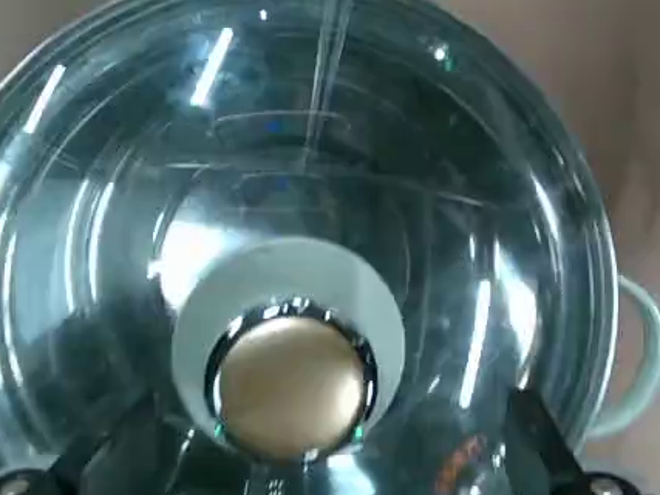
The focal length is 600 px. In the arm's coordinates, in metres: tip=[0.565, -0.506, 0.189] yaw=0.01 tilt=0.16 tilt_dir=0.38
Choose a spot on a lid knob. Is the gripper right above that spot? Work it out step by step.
Lid knob: pixel (291, 378)
Spot straight below the gripper: (333, 395)
Error right in the picture ≈ -0.011 m
Error up in the picture ≈ 0.005 m
Picture right, in the arm's axes = (cos(yaw), sin(yaw)) = (cos(0.01), sin(0.01)) = (1.000, 0.010)
Picture up, in the arm's axes = (-sin(yaw), cos(yaw)) = (-0.010, 1.000)
Move = error right × picture right + error up × picture up = -0.011 × (1.000, 0.010) + 0.005 × (-0.010, 1.000) = (-0.011, 0.005) m
New position = tip + move = (0.565, -0.506) + (-0.011, 0.005) = (0.554, -0.501) m
Distance to move = √((-0.011)² + 0.005²) = 0.012 m
Lined up (within 0.02 m)? 0.012 < 0.02, so yes
